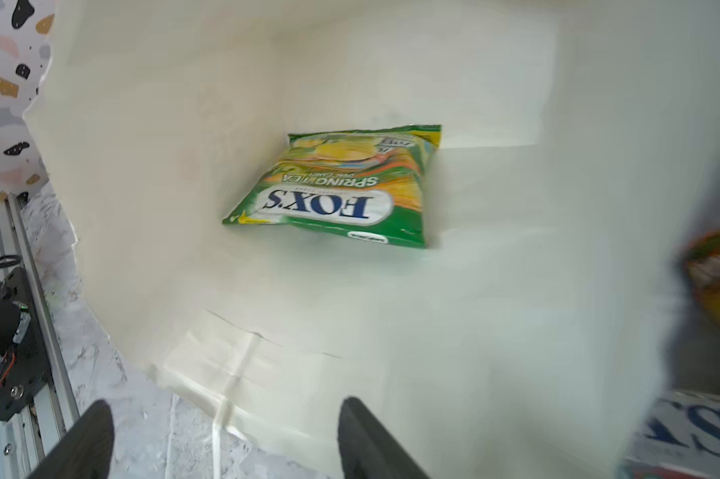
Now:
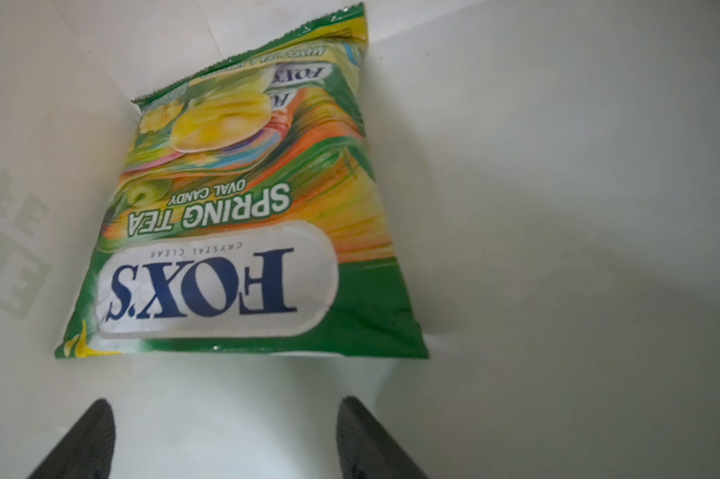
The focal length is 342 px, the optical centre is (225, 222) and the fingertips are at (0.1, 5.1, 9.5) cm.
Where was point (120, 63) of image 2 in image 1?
[293, 111]
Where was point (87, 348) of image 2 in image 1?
[247, 218]
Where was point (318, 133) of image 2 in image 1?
[398, 164]
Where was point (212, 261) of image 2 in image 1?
[330, 195]
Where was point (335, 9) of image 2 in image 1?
[425, 124]
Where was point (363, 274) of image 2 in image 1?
[404, 212]
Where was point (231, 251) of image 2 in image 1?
[340, 194]
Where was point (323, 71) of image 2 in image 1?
[410, 144]
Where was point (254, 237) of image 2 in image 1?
[354, 192]
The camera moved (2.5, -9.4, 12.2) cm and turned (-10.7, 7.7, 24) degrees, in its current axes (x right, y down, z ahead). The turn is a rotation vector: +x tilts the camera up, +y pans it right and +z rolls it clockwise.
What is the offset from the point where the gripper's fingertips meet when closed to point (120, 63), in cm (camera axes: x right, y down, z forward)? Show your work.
In image 1: (293, 111)
Lens distortion: small, but non-square pixels can throw off triangulation
Depth by eye ~ 20.4 cm
Right of the camera ~ -6.3 cm
Down from the camera ~ -8.9 cm
From the fingertips = (right, down, depth) - fingertips = (-6.3, -8.9, 20.4) - (0.1, 5.1, 9.5) = (-6.4, -14.0, 10.9) cm
Between the fingers? no
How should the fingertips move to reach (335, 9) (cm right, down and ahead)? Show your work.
In image 1: (425, 124)
Lens distortion: small, but non-square pixels can throw off triangulation
Depth by eye ~ 16.9 cm
Right of the camera ~ 5.4 cm
Down from the camera ~ -9.9 cm
From the fingertips = (right, down, depth) - fingertips = (5.4, -9.9, 16.9) - (0.1, 5.1, 9.5) = (5.3, -15.0, 7.4) cm
Between the fingers? no
